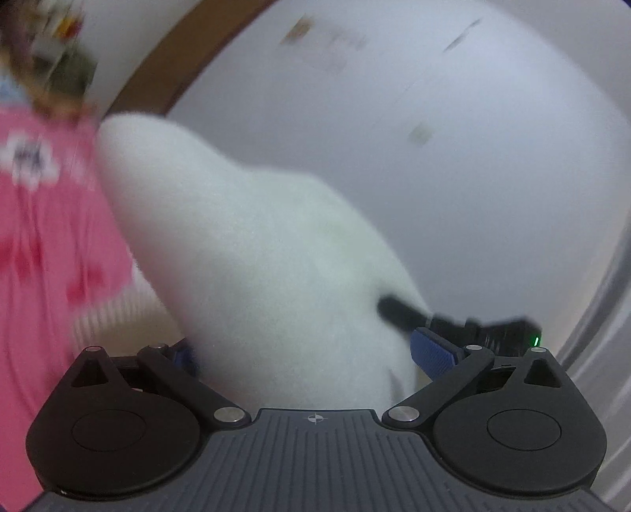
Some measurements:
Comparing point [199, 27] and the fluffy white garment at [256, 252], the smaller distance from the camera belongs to the fluffy white garment at [256, 252].
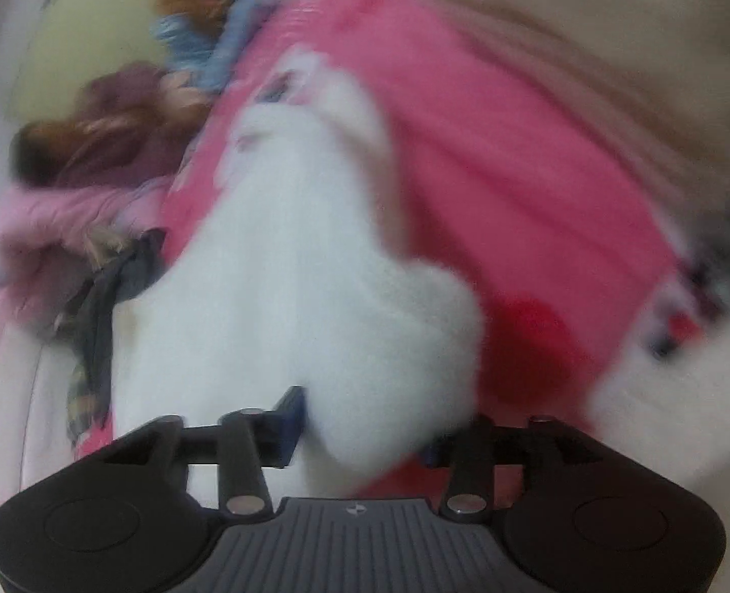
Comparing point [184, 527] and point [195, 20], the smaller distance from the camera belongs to point [184, 527].
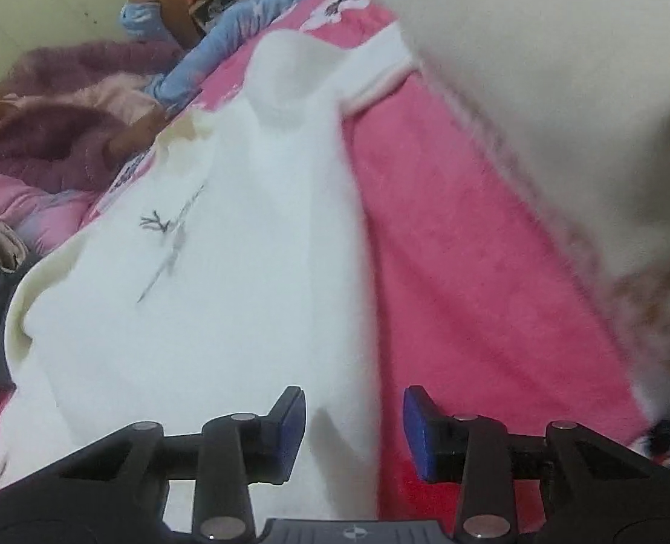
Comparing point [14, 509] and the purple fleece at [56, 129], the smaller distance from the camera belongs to point [14, 509].
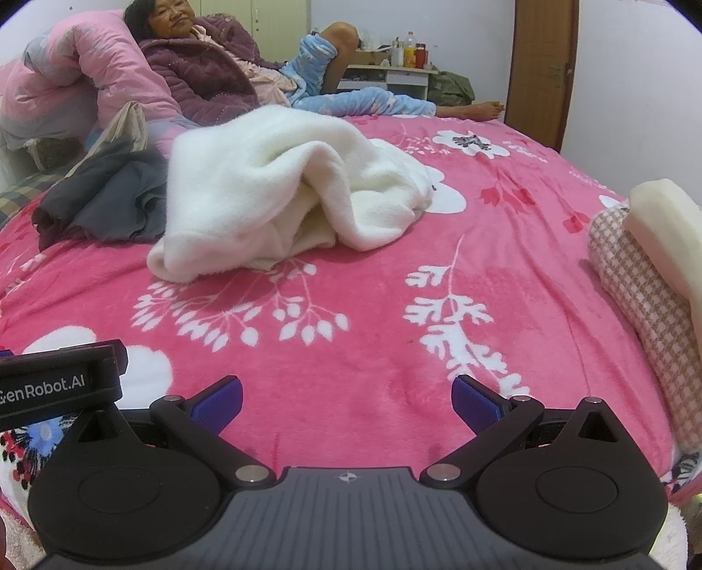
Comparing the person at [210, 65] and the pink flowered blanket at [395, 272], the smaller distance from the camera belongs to the pink flowered blanket.
